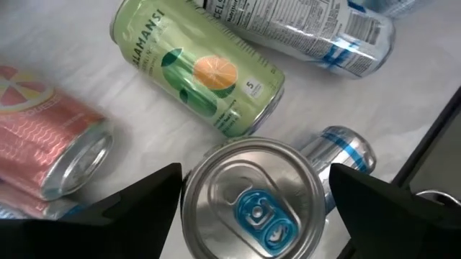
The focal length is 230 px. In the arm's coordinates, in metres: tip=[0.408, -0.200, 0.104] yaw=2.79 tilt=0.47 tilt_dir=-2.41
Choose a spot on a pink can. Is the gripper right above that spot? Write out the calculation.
Pink can: at (44, 137)
Where the gripper would land: (254, 172)
Gap right in the picture ≈ -0.110 m
Gap up in the picture ≈ 0.018 m
Picture right, in the arm's axes = (cos(yaw), sin(yaw)) = (cos(2.79), sin(2.79)) = (-0.939, 0.344)
Picture up, in the arm's axes = (-sin(yaw), cos(yaw)) = (-0.344, -0.939)
Move = gap right × picture right + gap up × picture up = -0.110 × (-0.939, 0.344) + 0.018 × (-0.344, -0.939) = (0.097, -0.055) m
Target = tip + move = (0.408, -0.200) + (0.097, -0.055) = (0.505, -0.255) m
Length of the move = √(0.097² + (-0.055)²) = 0.112 m
Lined up (within 0.02 m)? 0.112 ≥ 0.02, so no
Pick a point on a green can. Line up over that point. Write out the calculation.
Green can: at (197, 68)
Where the gripper would land: (254, 172)
Gap right in the picture ≈ -0.023 m
Gap up in the picture ≈ 0.064 m
Picture right, in the arm's axes = (cos(yaw), sin(yaw)) = (cos(2.79), sin(2.79)) = (-0.939, 0.344)
Picture up, in the arm's axes = (-sin(yaw), cos(yaw)) = (-0.344, -0.939)
Move = gap right × picture right + gap up × picture up = -0.023 × (-0.939, 0.344) + 0.064 × (-0.344, -0.939) = (0.000, -0.068) m
Target = tip + move = (0.408, -0.200) + (0.000, -0.068) = (0.408, -0.268) m
Length of the move = √(0.000² + (-0.068)²) = 0.068 m
Already lined up (within 0.02 m)? 0.068 ≥ 0.02, so no
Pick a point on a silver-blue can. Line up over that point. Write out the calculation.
Silver-blue can: at (302, 29)
Where the gripper would land: (254, 172)
Gap right in the picture ≈ 0.058 m
Gap up in the picture ≈ 0.103 m
Picture right, in the arm's axes = (cos(yaw), sin(yaw)) = (cos(2.79), sin(2.79)) = (-0.939, 0.344)
Picture up, in the arm's axes = (-sin(yaw), cos(yaw)) = (-0.344, -0.939)
Move = gap right × picture right + gap up × picture up = 0.058 × (-0.939, 0.344) + 0.103 × (-0.344, -0.939) = (-0.090, -0.077) m
Target = tip + move = (0.408, -0.200) + (-0.090, -0.077) = (0.318, -0.277) m
Length of the move = √((-0.090)² + (-0.077)²) = 0.118 m
Already lined up (within 0.02 m)? 0.118 ≥ 0.02, so no
